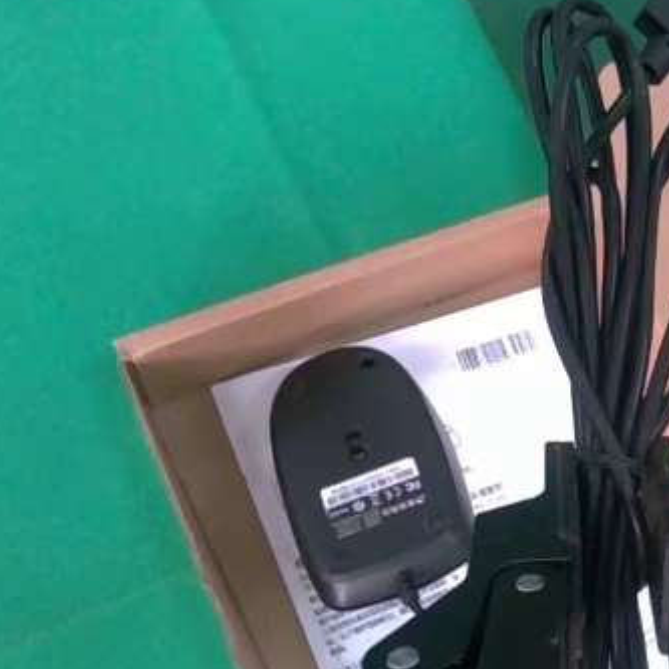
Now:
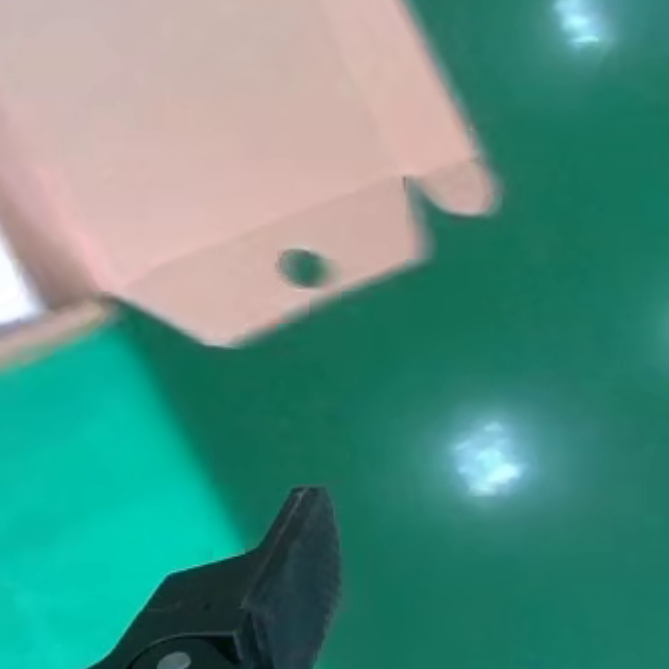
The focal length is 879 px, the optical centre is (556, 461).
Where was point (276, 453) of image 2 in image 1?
out of view
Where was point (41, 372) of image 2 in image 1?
out of view
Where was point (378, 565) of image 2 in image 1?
out of view
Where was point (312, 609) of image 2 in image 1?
on the gripper
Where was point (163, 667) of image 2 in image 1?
on the gripper
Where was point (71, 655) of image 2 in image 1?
out of view
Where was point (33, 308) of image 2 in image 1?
out of view
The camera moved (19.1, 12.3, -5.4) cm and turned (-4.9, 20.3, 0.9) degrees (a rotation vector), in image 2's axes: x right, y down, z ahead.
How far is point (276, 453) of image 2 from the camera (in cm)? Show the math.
Match in image 1: out of view, so can't triangulate
Depth by eye ≈ 48.7 cm
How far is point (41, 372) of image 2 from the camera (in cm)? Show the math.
Match in image 1: out of view, so can't triangulate
Depth by eye ≈ 42.2 cm
